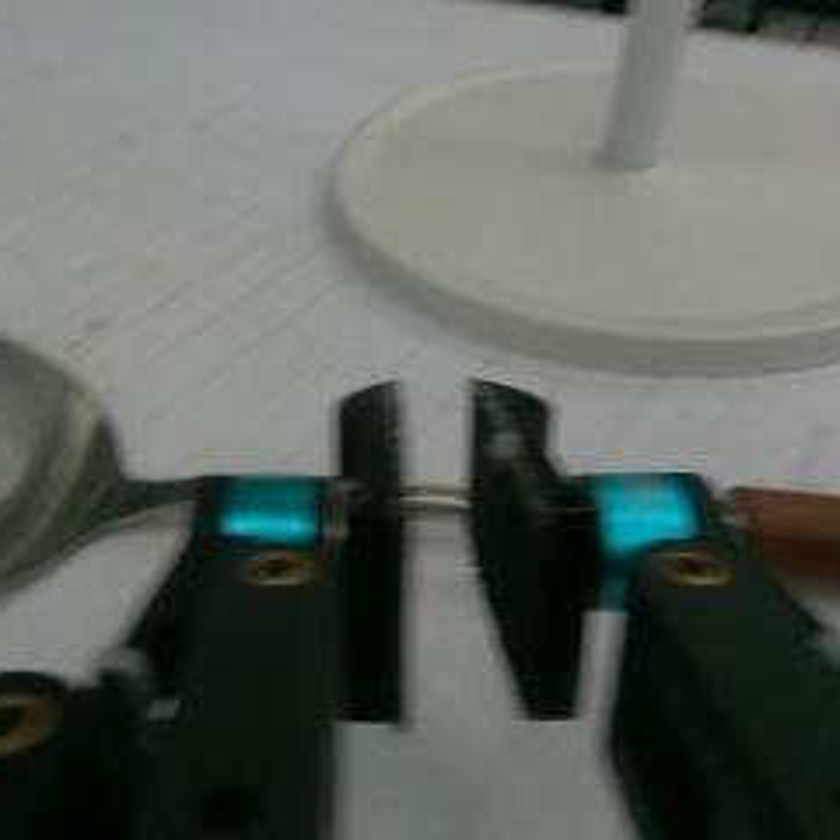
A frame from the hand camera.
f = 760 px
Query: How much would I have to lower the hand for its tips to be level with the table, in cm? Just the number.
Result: 4.7
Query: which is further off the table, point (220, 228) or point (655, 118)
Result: point (655, 118)
